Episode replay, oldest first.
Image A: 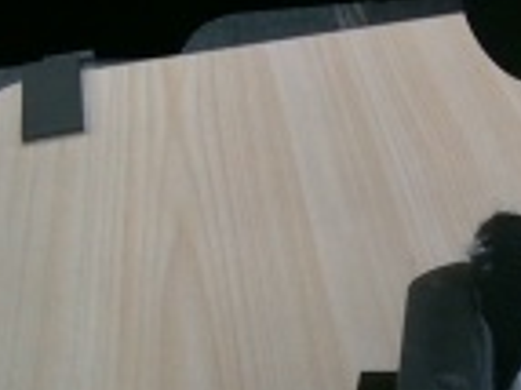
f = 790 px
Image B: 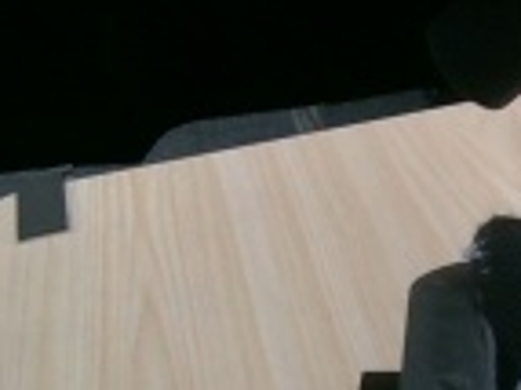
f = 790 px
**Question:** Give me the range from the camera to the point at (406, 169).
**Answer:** Approximately 37.4 cm

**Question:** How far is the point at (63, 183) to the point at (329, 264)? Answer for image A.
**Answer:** Approximately 9.6 cm

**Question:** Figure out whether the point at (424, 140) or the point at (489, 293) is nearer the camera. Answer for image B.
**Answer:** The point at (489, 293)

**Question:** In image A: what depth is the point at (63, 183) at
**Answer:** Approximately 28.1 cm

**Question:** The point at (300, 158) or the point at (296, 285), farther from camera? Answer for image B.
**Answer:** The point at (300, 158)

